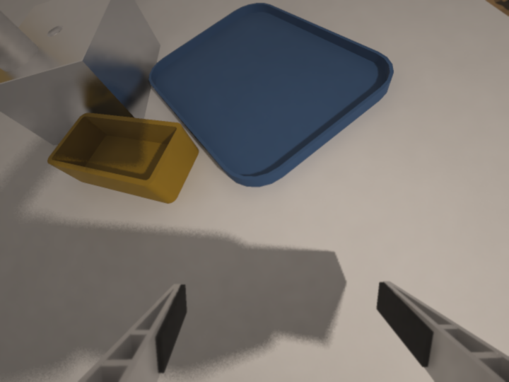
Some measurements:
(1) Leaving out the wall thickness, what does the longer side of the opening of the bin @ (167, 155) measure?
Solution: About 0.099 m
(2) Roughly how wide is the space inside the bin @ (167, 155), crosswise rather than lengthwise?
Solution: About 0.045 m
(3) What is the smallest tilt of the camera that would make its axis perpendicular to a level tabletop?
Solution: About 30°
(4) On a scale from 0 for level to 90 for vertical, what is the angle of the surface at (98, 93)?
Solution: About 90°
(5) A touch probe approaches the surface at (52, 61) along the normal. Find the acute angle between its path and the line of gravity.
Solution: About 0°
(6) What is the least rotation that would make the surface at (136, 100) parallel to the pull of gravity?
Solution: About 0°
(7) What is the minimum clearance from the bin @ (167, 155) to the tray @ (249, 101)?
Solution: About 0.004 m
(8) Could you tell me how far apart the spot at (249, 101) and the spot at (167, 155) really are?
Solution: About 0.088 m
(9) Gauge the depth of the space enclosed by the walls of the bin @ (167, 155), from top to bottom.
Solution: About 0.025 m
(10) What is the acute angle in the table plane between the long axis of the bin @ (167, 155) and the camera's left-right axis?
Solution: About 18°
